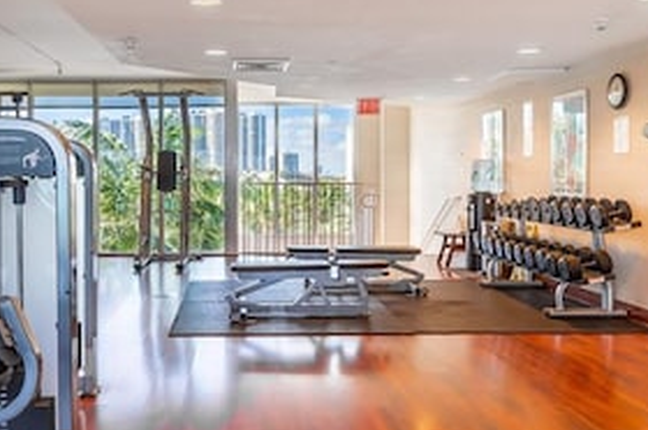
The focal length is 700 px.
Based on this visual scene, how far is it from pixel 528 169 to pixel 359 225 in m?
3.95

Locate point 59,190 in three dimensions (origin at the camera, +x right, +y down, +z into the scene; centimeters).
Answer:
(-104, -10, 264)

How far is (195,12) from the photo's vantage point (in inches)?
187

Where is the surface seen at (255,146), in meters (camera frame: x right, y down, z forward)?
(-1.23, -1.20, 12.06)

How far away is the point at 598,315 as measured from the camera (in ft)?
21.4

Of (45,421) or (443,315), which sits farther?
(443,315)

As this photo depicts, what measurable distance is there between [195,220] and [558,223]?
17.8ft

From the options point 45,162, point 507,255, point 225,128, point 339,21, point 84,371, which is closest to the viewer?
point 45,162

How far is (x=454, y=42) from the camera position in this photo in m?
6.08

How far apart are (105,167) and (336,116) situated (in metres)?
4.19

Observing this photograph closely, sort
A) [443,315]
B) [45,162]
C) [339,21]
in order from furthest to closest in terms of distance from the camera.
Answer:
[443,315] > [339,21] > [45,162]

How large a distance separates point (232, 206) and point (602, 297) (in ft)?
17.8

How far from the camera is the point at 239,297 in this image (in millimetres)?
6379

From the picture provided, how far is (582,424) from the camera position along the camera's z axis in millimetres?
3883

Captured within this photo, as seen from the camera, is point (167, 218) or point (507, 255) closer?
point (507, 255)

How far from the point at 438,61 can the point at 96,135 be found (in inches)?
220

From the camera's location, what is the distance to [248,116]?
474 inches

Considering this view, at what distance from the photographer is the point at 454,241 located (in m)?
10.5

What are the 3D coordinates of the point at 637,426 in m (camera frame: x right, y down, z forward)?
(1.58, 1.08, 3.88)

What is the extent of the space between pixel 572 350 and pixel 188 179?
6.05 meters

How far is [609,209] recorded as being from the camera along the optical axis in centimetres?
642

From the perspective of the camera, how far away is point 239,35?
5646 millimetres

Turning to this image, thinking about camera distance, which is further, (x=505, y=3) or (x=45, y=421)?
(x=505, y=3)
